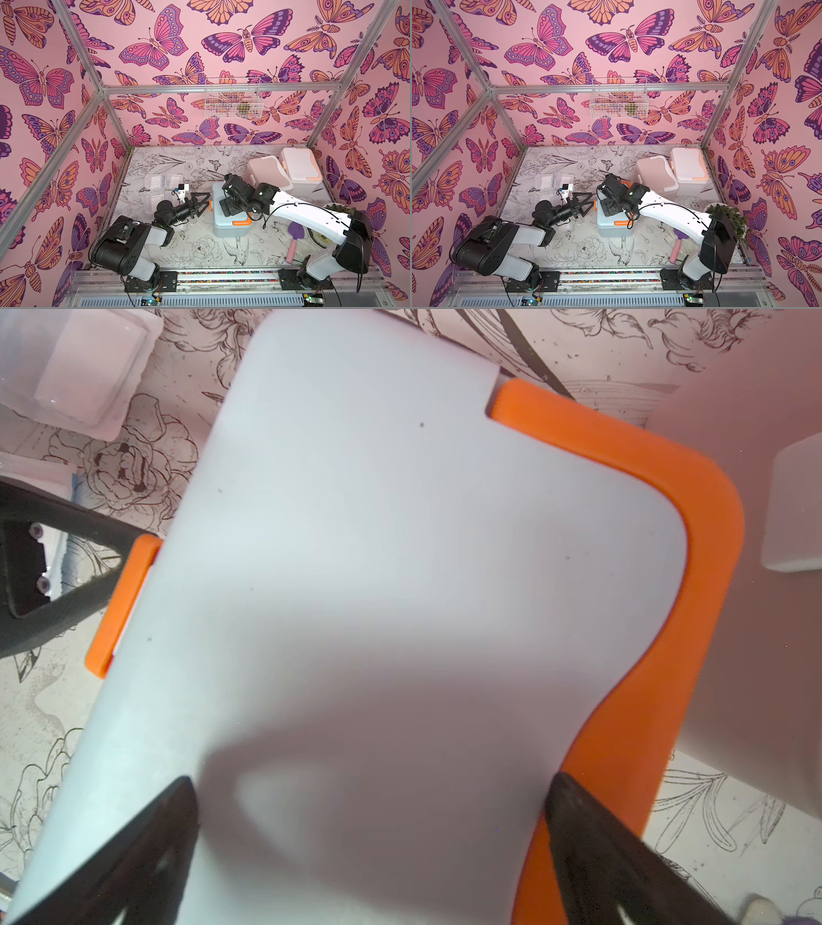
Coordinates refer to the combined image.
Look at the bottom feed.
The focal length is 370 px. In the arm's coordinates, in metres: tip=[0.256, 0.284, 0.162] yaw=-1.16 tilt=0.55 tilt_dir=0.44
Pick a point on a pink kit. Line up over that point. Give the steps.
Pink kit: at (796, 606)
Going straight down, the gripper lands at: (371, 800)
Offset right in the image: about 0.157 m
Offset up in the image: about 0.048 m
Image right, in the arm's axes = (cos(yaw), sin(yaw)) = (cos(-1.16), sin(-1.16)) = (0.399, -0.917)
Image up, in the arm's axes = (-sin(yaw), cos(yaw)) = (0.917, 0.399)
Move = offset right * image right + offset up * image up = 0.157 * (0.399, -0.917) + 0.048 * (0.917, 0.399) = (0.107, -0.125) m
Target = tip + move = (0.256, 0.284) + (0.107, -0.125) = (0.363, 0.159) m
Distance to move = sqrt(0.107^2 + (-0.125)^2) = 0.165 m
Already lined up (within 0.02 m)? 0.165 >= 0.02, so no
